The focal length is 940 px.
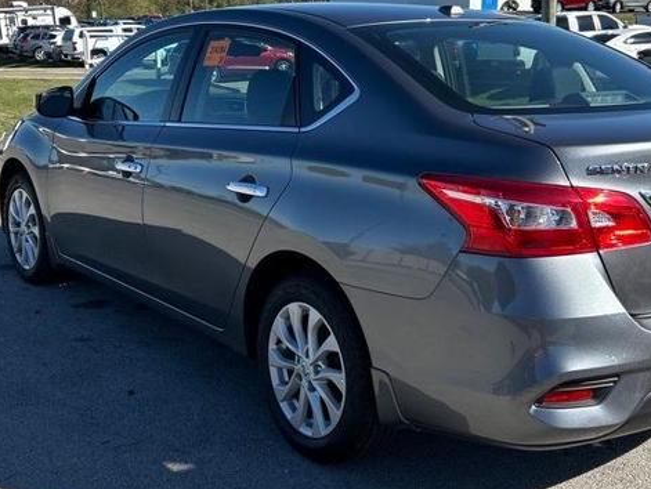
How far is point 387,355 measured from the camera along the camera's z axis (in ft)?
10.2

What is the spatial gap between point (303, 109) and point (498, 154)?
3.41ft

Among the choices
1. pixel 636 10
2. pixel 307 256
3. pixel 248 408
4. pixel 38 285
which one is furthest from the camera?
pixel 636 10

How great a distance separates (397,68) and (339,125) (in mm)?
294

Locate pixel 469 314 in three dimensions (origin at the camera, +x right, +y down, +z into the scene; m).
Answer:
(0.43, 0.21, 2.82)

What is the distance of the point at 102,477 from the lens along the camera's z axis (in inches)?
140

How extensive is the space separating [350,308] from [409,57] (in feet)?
3.21

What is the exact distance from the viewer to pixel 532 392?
276 cm

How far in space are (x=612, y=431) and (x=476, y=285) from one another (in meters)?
0.62

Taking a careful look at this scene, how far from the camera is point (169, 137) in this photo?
170 inches

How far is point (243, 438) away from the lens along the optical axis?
12.6 ft

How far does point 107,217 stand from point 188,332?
2.54ft

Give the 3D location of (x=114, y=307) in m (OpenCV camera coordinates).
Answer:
(-1.24, 0.37, 5.53)

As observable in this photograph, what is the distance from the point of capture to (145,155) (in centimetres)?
445

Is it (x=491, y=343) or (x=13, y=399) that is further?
(x=13, y=399)

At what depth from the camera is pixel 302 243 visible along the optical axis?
11.1 feet

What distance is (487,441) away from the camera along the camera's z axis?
293cm

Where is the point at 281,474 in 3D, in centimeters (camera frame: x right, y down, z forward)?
(-17, 87, 355)

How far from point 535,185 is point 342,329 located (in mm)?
916

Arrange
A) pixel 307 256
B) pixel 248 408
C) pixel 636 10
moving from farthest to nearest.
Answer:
pixel 636 10 > pixel 248 408 > pixel 307 256

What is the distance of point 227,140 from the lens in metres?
3.91

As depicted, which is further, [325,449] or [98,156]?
[98,156]

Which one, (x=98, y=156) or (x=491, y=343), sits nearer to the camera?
(x=491, y=343)
